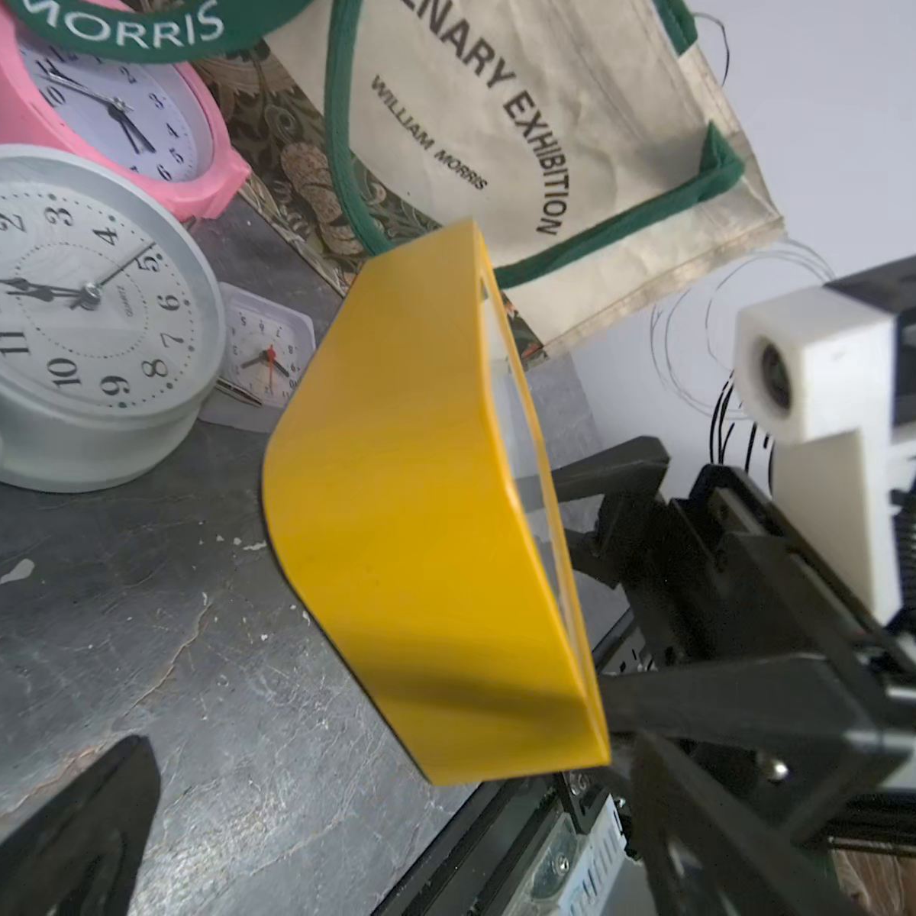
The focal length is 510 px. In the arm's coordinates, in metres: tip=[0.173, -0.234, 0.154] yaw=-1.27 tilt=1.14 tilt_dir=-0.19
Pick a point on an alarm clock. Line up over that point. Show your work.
Alarm clock: pixel (132, 116)
Where the gripper would land: (395, 753)
Gap right in the image ≈ -0.055 m
Gap up in the image ≈ 0.259 m
Image right, in the arm's axes = (cos(yaw), sin(yaw)) = (cos(-1.27), sin(-1.27)) = (0.296, -0.955)
Image up, in the arm's axes = (-sin(yaw), cos(yaw)) = (0.955, 0.296)
Move = gap right * image right + gap up * image up = -0.055 * (0.296, -0.955) + 0.259 * (0.955, 0.296) = (0.231, 0.129) m
Goal = tip + move = (0.173, -0.234) + (0.231, 0.129) = (0.404, -0.105) m
Distance to move = sqrt(0.231^2 + 0.129^2) = 0.265 m
Lined up before the move (within 0.02 m)? 0.265 >= 0.02, so no
